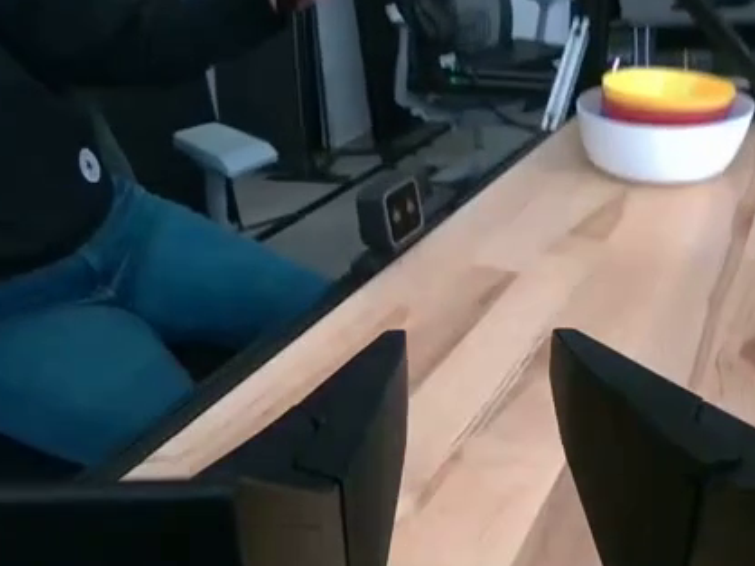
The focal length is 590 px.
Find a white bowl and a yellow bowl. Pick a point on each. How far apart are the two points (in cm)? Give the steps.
White bowl: at (647, 152), depth ≈ 51.8 cm
Yellow bowl: at (647, 89), depth ≈ 56.9 cm
Offset in the image plane ≈ 7.3 cm
Depth offset = 56.9 - 51.8 = 5.1 cm
Straight-line distance = √(offset in the image plane² + depth offset²) = √(7.3² + 5.1²) = 8.9 cm
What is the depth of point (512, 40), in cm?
220.4
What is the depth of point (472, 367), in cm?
34.5
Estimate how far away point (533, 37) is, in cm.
214.9
